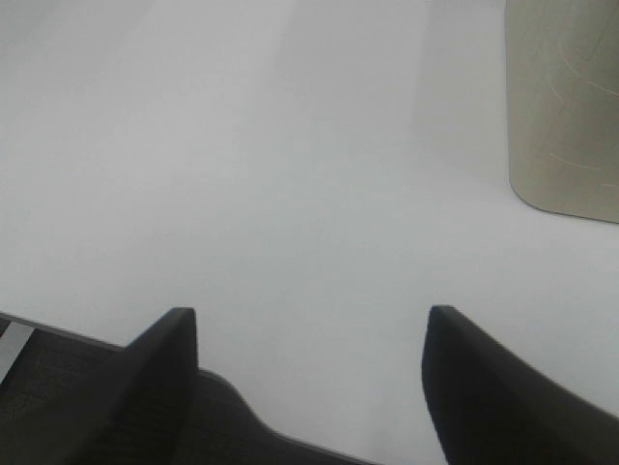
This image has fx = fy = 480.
(1) In this picture, how far from the camera is the beige smooth-sided bin at (562,108), in mm?
Solution: about 306 mm
(2) camera to point (221,36) distance pls
(in mm)
Solution: about 492 mm
(3) Is point (109,312) more in the foreground than point (186,14)? Reply YES or NO.
Solution: YES
